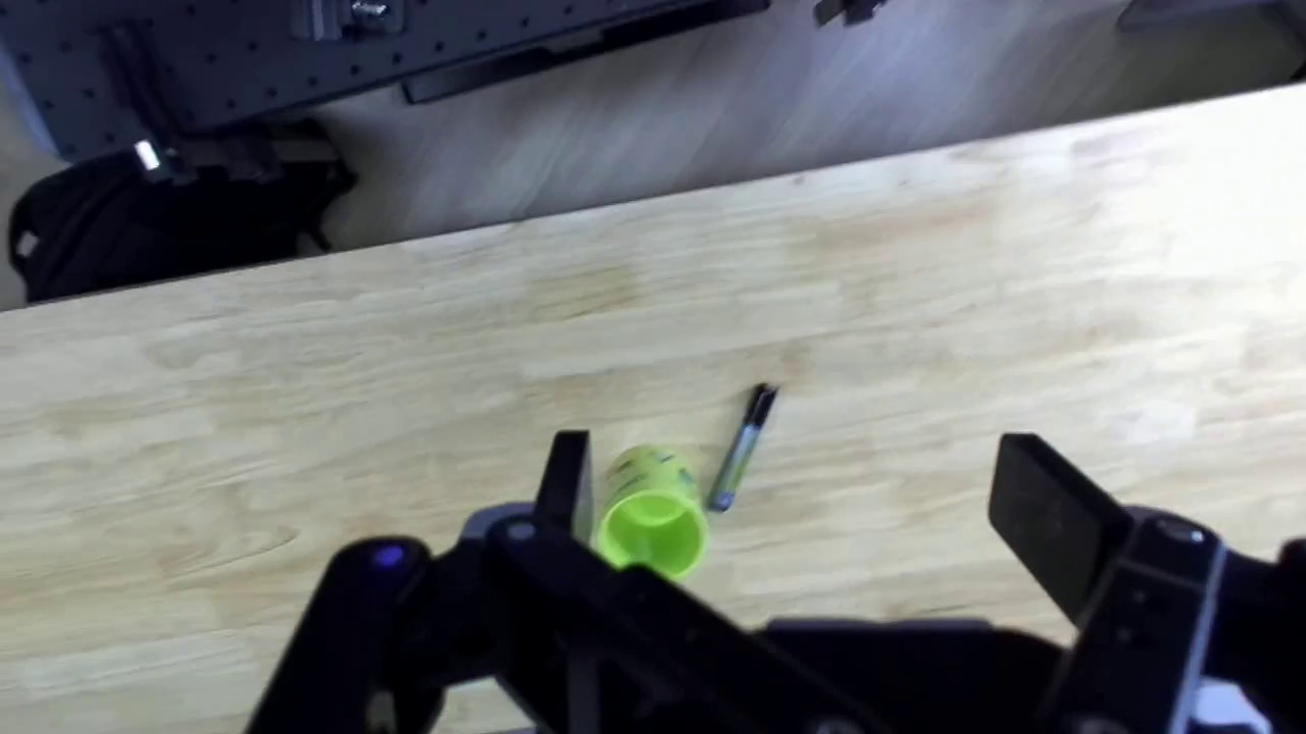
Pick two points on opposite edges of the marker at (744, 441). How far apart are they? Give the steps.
Actual size ~ 12.8 cm
Edge pixels: (715, 512), (768, 383)
Size in the image = sqrt((768 - 715)**2 + (512 - 383)**2) = 139 px
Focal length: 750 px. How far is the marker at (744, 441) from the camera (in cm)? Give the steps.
Distance from the camera = focal length * actual size / size in the image = 750 * 12.8 / 139 = 69.1 cm
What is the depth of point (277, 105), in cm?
50.9
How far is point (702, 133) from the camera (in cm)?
128.0
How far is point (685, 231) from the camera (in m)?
0.62
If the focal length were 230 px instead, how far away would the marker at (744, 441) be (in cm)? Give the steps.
Distance from the camera = focal length * actual size / size in the image = 230 * 12.8 / 139 = 21.2 cm
